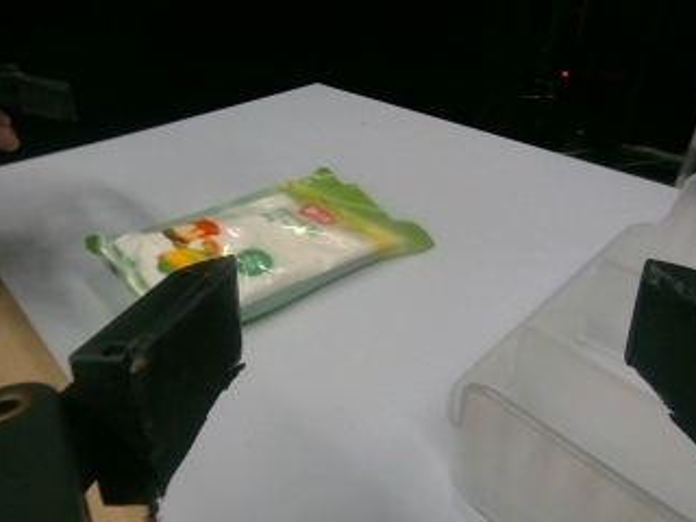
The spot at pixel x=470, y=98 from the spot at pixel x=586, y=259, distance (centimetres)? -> around 142.1 cm
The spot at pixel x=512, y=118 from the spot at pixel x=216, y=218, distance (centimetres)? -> around 162.7 cm
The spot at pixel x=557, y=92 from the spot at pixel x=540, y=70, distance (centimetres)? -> around 18.5 cm
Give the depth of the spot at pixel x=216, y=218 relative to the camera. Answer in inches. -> around 14.2 in
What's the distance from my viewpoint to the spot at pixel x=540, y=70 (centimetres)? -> around 178.2 cm
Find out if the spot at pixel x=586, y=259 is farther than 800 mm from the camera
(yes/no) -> no
